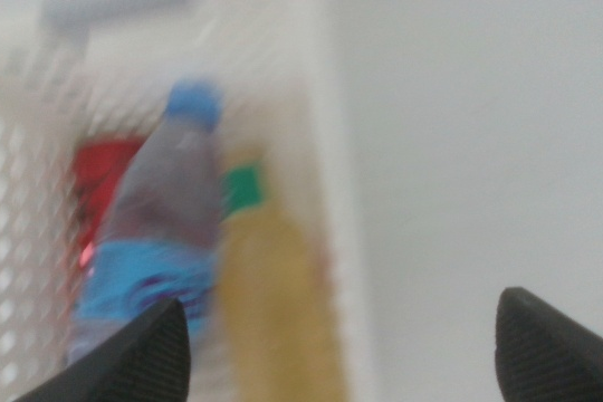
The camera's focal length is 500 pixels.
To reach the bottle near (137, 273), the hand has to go left.
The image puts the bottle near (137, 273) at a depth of 10.2in.
